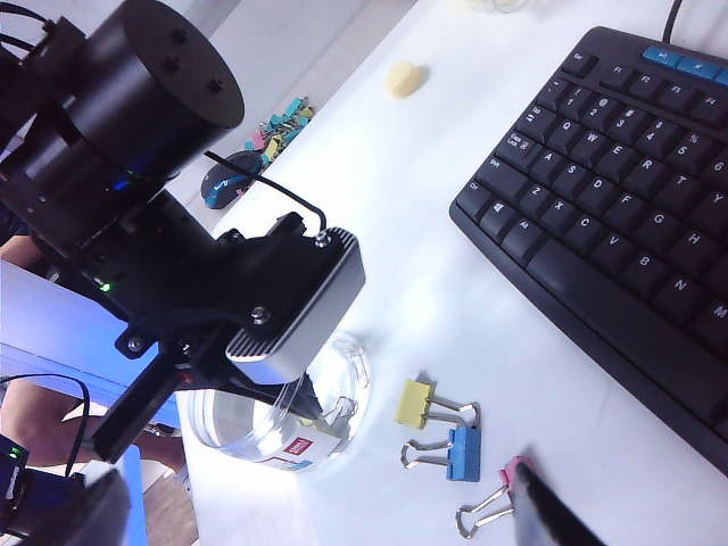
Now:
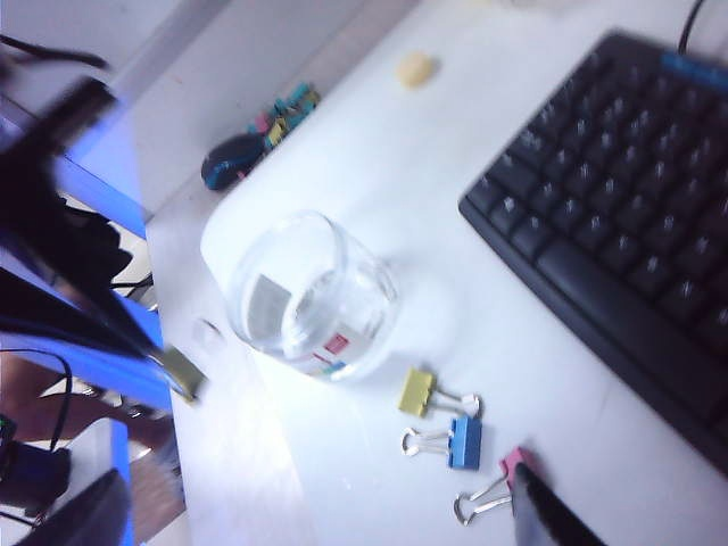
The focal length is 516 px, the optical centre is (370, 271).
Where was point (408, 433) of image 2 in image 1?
[408, 446]
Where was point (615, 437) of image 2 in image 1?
[615, 442]
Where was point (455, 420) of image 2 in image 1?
[453, 431]
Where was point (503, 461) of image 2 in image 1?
[502, 470]
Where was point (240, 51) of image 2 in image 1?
[234, 71]
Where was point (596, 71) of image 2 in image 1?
[579, 70]
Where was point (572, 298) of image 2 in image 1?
[565, 301]
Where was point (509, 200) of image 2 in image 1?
[497, 204]
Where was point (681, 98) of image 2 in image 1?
[666, 92]
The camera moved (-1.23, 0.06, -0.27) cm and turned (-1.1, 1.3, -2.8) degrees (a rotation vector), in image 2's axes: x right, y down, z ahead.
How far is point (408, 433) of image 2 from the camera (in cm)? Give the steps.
In image 1: (408, 446)
Lens distortion: small
Without the rotation = (408, 446) rotated by (1.1, -1.3, 2.8) degrees = (388, 436)
Parallax in x = 388 - 408 = -20 px
Pixels from centre = 388 - 370 = 18 px
Depth = (focal length · move right - pixels from centre · move ahead) / parallax = (516 · (-1.23) - 18 · (-0.27)) / (-20) = (-634.68 - (-4.86)) / (-20) = -629.82 / (-20) = 31.5 cm
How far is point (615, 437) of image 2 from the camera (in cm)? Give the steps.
In image 1: (615, 442)
Lens distortion: small
Without the rotation = (615, 442) rotated by (1.1, -1.3, 2.8) degrees = (591, 441)
Parallax in x = 591 - 615 = -24 px
Pixels from centre = 591 - 370 = 221 px
Depth = (focal length · move right - pixels from centre · move ahead) / parallax = (516 · (-1.23) - 221 · (-0.27)) / (-24) = (-634.68 - (-59.67)) / (-24) = -575.01 / (-24) = 24.0 cm
